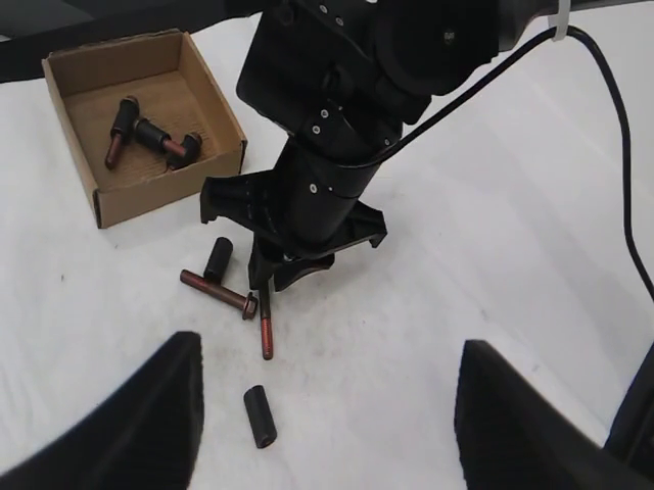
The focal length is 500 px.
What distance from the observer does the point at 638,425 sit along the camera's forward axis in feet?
1.343

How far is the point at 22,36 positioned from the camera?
0.527 metres

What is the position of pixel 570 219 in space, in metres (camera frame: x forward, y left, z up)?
(0.551, -0.263, 0.004)

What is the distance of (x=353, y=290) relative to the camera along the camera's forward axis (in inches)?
17.10

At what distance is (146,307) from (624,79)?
60.5cm

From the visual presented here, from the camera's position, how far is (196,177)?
16.85 inches

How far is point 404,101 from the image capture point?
26.4cm

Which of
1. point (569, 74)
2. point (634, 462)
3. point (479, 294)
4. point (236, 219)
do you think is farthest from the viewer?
point (569, 74)

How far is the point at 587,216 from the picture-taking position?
561 mm

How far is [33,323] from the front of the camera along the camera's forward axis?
35.6 cm

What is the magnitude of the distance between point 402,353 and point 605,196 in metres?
0.346

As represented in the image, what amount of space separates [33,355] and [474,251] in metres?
0.377

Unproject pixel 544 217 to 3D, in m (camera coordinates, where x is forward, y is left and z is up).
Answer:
(0.544, -0.232, 0.006)

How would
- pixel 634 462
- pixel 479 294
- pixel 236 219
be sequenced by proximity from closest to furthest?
pixel 634 462, pixel 236 219, pixel 479 294

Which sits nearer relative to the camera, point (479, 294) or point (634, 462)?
point (634, 462)

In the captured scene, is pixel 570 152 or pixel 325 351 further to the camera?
pixel 570 152

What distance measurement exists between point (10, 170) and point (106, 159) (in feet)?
0.245

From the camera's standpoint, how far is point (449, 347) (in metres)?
0.423

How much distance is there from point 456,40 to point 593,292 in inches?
14.13

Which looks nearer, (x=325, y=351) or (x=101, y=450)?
(x=101, y=450)

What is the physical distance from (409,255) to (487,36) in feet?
0.862

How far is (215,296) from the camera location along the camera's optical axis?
392mm

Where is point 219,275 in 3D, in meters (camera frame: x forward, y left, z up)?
(0.395, 0.085, -0.041)
